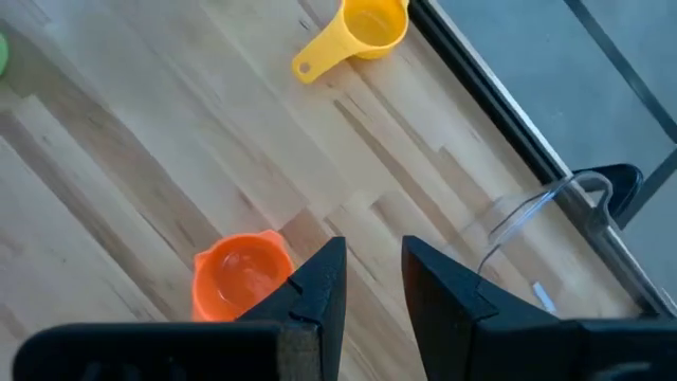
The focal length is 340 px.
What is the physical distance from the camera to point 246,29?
36.9 cm

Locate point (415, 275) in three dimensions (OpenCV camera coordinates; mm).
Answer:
(19, 22, 90)

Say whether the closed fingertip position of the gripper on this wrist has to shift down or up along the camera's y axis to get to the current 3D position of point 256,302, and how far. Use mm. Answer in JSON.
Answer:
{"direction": "down", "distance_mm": 92}

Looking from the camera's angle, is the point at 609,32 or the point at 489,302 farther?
the point at 609,32

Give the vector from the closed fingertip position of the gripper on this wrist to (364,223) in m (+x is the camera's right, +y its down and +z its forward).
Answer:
(0.011, 0.017, 0.266)

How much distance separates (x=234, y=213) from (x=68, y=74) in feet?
0.683

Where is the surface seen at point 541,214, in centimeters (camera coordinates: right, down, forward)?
(24.0, 2.8, 41.9)

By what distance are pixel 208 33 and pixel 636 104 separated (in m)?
1.861

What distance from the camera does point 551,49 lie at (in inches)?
57.43

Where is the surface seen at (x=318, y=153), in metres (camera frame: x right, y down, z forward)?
(-0.028, -0.041, 0.372)

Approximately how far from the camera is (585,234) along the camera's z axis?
42.6cm

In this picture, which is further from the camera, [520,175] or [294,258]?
[520,175]

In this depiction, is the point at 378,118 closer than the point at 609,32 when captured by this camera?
Yes

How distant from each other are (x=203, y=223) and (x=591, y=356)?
35.0 centimetres

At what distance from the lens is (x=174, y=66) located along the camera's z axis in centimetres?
35.1

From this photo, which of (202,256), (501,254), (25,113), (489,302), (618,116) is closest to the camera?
(489,302)

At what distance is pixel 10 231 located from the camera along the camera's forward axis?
31.0 centimetres

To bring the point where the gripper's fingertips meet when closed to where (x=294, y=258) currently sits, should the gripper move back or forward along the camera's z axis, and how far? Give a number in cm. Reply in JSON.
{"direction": "forward", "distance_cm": 24.8}

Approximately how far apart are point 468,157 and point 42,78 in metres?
0.448

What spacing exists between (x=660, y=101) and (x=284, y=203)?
195.1cm

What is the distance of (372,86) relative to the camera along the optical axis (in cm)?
39.1

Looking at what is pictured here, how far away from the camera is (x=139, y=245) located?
1.082ft

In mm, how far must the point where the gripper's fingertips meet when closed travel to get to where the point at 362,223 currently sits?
266

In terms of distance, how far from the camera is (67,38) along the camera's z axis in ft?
1.094

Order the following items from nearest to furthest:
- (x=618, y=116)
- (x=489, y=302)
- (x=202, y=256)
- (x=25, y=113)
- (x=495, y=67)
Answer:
(x=489, y=302)
(x=202, y=256)
(x=25, y=113)
(x=495, y=67)
(x=618, y=116)

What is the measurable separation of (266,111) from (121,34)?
162 millimetres

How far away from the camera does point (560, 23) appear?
4.875ft
